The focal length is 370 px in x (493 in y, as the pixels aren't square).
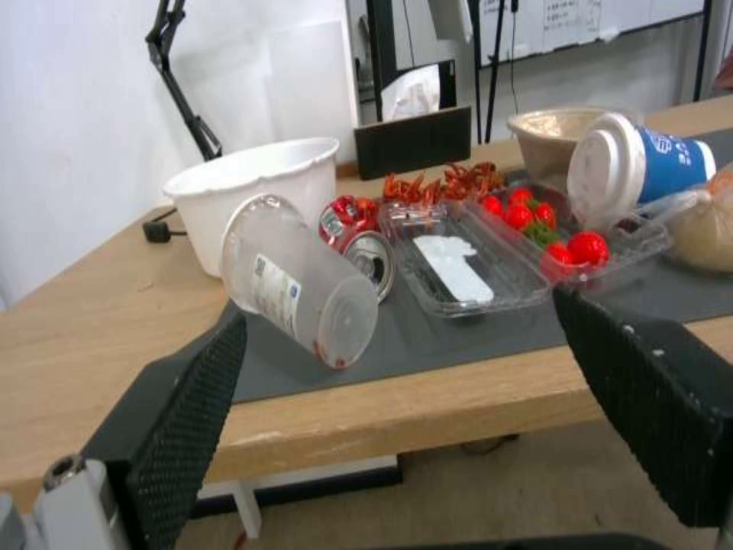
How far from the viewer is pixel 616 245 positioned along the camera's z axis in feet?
1.051

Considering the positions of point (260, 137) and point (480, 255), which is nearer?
point (480, 255)

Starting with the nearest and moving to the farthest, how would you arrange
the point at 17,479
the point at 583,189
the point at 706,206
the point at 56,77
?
the point at 17,479 → the point at 706,206 → the point at 583,189 → the point at 56,77

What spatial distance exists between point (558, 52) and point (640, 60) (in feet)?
2.011

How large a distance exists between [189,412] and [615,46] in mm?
3402

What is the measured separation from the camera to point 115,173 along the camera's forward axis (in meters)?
0.812

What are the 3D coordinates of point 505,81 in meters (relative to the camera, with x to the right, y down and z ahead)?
(1.008, -1.092, 2.698)

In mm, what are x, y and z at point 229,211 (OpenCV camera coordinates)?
(-142, -55, 386)

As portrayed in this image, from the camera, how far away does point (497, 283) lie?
0.998 feet

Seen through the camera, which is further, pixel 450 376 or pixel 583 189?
pixel 583 189

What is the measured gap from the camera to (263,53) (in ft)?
2.426

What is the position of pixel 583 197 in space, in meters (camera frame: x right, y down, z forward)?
(0.218, -0.063, 0.372)

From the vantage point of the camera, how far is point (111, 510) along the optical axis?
65 millimetres

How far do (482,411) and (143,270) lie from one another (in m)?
0.492

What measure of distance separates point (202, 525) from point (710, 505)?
4.160ft

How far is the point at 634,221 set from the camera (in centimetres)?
31.9

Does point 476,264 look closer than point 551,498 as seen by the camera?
Yes

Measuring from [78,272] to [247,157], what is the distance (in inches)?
11.46

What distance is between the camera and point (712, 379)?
69 millimetres

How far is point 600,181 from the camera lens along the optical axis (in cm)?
34.9

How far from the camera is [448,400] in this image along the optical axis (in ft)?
0.756

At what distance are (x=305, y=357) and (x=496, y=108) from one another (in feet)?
9.328

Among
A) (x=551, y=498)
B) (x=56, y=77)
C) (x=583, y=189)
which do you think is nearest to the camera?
(x=583, y=189)
